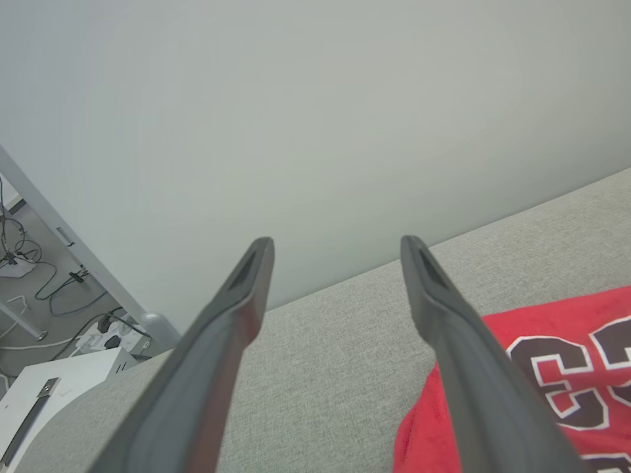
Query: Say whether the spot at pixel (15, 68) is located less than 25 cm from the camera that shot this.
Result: no
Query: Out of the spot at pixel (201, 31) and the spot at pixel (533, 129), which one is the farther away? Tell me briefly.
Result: Farther: the spot at pixel (533, 129)
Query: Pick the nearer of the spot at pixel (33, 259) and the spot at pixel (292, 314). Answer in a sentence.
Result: The spot at pixel (292, 314) is nearer.
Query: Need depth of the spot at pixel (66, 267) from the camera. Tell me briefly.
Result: Somewhere near 143.2 cm.
